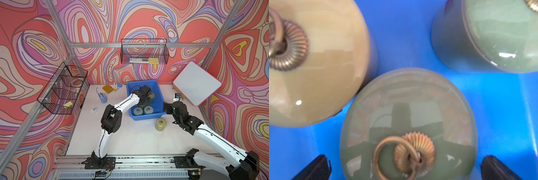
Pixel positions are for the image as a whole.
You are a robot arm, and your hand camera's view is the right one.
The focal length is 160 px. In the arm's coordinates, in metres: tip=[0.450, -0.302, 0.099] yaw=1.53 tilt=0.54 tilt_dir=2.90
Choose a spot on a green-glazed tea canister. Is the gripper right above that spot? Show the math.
Green-glazed tea canister: pixel (407, 143)
Going straight down, the gripper lands at: (404, 164)
Offset right in the picture ≈ -0.001 m
Offset up in the picture ≈ 0.016 m
Picture right, in the arm's axes = (cos(yaw), sin(yaw)) = (cos(1.53), sin(1.53)) = (0.041, 0.999)
Picture up, in the arm's axes = (-sin(yaw), cos(yaw)) = (-0.999, 0.041)
Move = offset right × picture right + offset up × picture up = -0.001 × (0.041, 0.999) + 0.016 × (-0.999, 0.041) = (-0.016, 0.000) m
Target = tip + move = (0.450, -0.302) + (-0.016, 0.000) = (0.434, -0.302) m
Distance to move = √((-0.016)² + 0.000²) = 0.016 m
Lined up (within 0.02 m)? 0.016 < 0.02, so yes
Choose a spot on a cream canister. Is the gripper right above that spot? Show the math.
Cream canister: pixel (287, 45)
Going straight down, the gripper lands at: (404, 164)
Offset right in the picture ≈ -0.057 m
Offset up in the picture ≈ 0.061 m
Picture right, in the arm's axes = (cos(yaw), sin(yaw)) = (cos(1.53), sin(1.53)) = (0.041, 0.999)
Picture up, in the arm's axes = (-sin(yaw), cos(yaw)) = (-0.999, 0.041)
Move = offset right × picture right + offset up × picture up = -0.057 × (0.041, 0.999) + 0.061 × (-0.999, 0.041) = (-0.063, -0.054) m
Target = tip + move = (0.450, -0.302) + (-0.063, -0.054) = (0.387, -0.356) m
Distance to move = √((-0.063)² + (-0.054)²) = 0.083 m
Lined up (within 0.02 m)? 0.083 ≥ 0.02, so no
